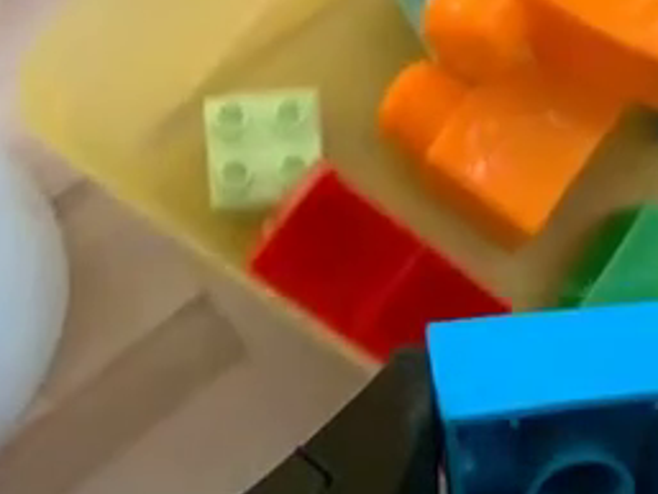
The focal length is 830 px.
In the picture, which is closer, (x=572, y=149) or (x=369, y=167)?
(x=572, y=149)

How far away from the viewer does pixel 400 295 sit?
204mm

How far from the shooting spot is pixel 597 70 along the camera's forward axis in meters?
0.207

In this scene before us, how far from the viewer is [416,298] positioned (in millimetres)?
204

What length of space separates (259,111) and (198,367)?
3.01 inches

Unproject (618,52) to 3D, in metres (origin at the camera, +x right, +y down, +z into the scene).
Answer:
(0.072, -0.049, 0.197)

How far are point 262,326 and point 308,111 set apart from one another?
2.55 inches

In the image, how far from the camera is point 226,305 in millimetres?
255

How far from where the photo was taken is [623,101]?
221 millimetres

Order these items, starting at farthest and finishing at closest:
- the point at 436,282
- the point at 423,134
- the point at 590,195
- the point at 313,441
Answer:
the point at 590,195, the point at 423,134, the point at 436,282, the point at 313,441

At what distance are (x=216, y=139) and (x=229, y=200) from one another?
18 millimetres

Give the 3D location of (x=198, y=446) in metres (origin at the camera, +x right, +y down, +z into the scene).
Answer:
(-0.036, 0.057, 0.248)

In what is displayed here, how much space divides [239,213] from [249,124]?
0.030 metres

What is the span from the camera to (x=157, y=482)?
248 millimetres

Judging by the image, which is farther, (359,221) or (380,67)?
(380,67)

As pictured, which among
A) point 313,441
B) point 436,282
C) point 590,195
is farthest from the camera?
point 590,195

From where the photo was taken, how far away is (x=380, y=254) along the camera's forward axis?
0.673 ft

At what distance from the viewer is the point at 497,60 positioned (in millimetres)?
206

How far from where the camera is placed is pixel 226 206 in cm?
23.8

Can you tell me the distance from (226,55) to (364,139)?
1.99 inches

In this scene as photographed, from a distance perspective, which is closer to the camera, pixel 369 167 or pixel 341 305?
pixel 341 305

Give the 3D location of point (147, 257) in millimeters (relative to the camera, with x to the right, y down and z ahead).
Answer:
(-52, 3, 258)
